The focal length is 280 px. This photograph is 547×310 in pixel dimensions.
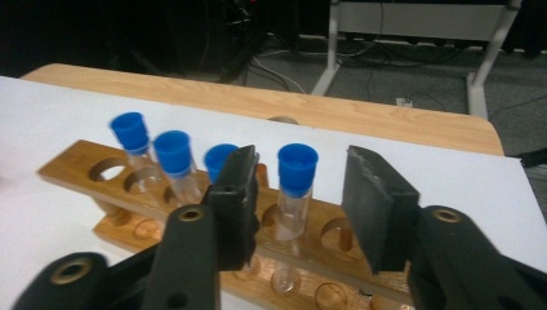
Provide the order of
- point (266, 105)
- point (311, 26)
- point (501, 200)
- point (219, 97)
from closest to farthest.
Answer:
1. point (501, 200)
2. point (266, 105)
3. point (219, 97)
4. point (311, 26)

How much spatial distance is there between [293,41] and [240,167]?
167.6 cm

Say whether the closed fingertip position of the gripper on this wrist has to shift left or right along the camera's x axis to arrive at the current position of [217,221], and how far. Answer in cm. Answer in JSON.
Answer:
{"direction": "left", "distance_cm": 2.3}

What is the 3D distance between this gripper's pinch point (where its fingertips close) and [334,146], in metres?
0.20

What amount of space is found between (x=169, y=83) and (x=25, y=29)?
1085mm

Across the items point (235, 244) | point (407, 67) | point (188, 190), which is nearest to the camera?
point (235, 244)

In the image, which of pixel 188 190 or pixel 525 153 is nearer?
pixel 188 190

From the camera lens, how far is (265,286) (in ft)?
0.61

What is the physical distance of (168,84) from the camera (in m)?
0.48

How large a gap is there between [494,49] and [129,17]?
1738 millimetres

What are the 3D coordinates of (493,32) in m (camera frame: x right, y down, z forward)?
(0.987, -0.544, 1.246)

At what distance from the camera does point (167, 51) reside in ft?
4.85

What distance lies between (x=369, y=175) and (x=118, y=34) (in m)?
1.65

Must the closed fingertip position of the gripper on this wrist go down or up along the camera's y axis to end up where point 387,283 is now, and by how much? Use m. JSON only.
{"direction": "down", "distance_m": 0.047}

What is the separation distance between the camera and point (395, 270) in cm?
7.7

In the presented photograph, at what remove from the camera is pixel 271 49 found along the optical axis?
202.5cm

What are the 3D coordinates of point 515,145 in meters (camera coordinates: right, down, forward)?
(1.008, -0.038, 1.157)

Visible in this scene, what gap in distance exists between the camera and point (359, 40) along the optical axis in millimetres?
1991

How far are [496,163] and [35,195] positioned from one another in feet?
1.49

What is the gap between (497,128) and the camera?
123.4cm

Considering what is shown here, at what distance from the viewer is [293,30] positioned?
1.57 meters

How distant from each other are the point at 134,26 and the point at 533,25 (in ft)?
7.13

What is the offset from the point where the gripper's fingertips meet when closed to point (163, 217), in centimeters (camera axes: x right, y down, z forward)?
(-6.8, 2.8, 4.0)

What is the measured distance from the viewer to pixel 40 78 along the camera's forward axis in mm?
541

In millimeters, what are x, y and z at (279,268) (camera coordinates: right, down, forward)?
(4, 76, 187)

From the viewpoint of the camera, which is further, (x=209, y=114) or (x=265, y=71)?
(x=265, y=71)

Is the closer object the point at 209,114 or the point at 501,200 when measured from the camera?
the point at 501,200
